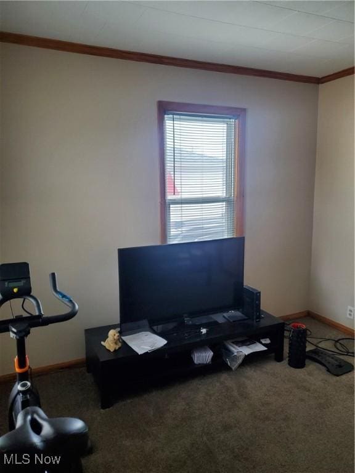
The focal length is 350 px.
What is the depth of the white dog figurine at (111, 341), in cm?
248.8
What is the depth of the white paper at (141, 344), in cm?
256.6
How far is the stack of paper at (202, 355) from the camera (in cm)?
272.5
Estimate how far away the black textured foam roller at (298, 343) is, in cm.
286.3
